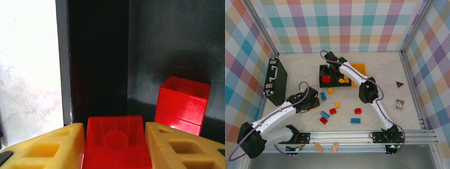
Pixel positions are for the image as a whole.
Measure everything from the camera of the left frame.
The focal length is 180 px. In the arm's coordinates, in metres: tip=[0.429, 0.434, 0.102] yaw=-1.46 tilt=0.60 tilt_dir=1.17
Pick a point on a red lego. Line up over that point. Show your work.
Red lego: pixel (115, 153)
Spot straight below the gripper: (113, 132)
Offset right in the image: about 0.008 m
Offset up in the image: about -0.001 m
Image right, in the arm's axes = (cos(yaw), sin(yaw)) = (cos(-1.46), sin(-1.46)) = (0.111, -0.994)
Image up, in the arm's axes = (-sin(yaw), cos(yaw)) = (0.994, 0.111)
Move = offset right * image right + offset up * image up = 0.008 * (0.111, -0.994) + (-0.001) * (0.994, 0.111) = (0.000, -0.008) m
Target = tip + move = (0.429, 0.434) + (0.000, -0.008) = (0.429, 0.426) m
Distance to move = sqrt(0.000^2 + (-0.008)^2) = 0.008 m
Lined up before the move (within 0.02 m)? 0.008 < 0.02, so yes
